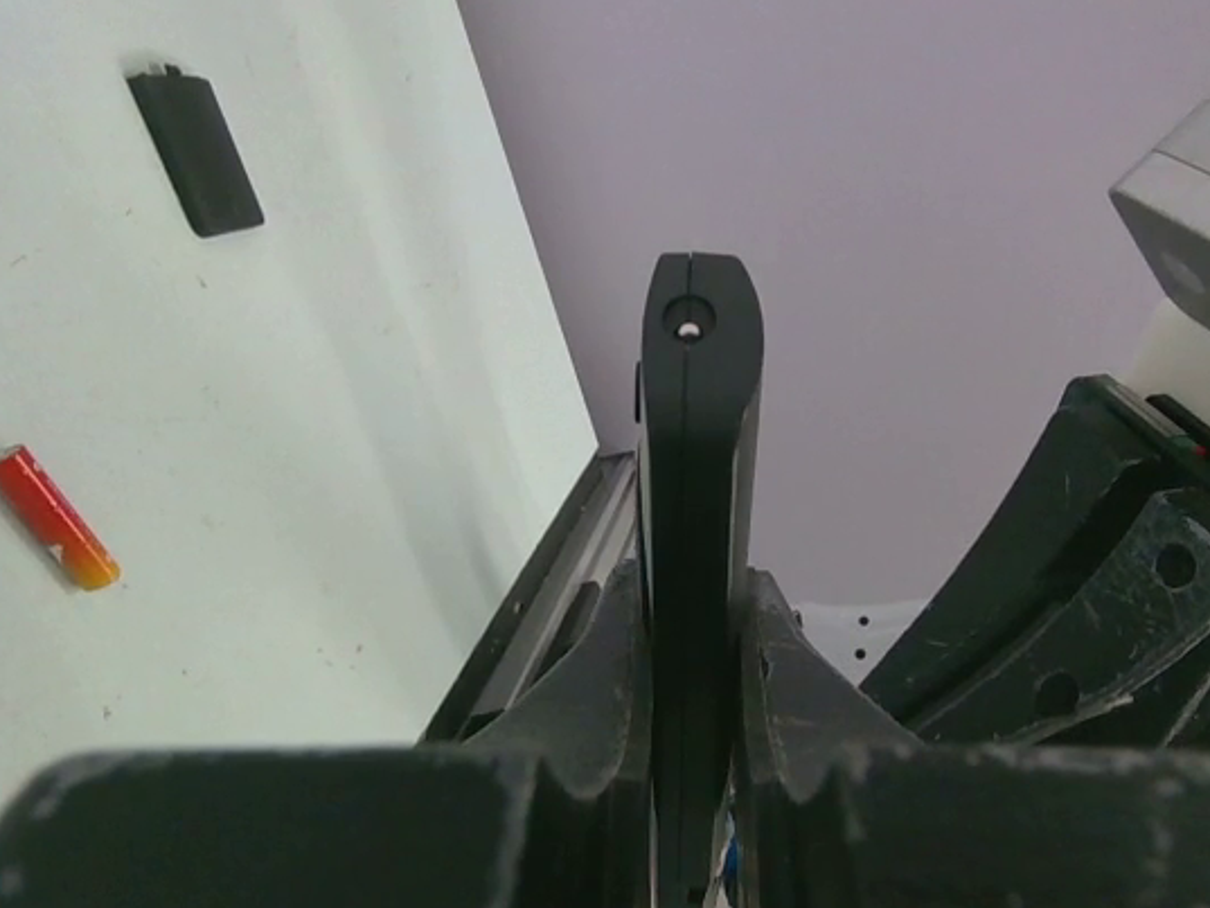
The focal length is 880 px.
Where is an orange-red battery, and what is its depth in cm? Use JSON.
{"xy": [41, 508], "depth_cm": 22.8}
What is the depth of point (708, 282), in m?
0.105
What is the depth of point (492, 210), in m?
0.608
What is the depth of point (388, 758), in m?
0.037
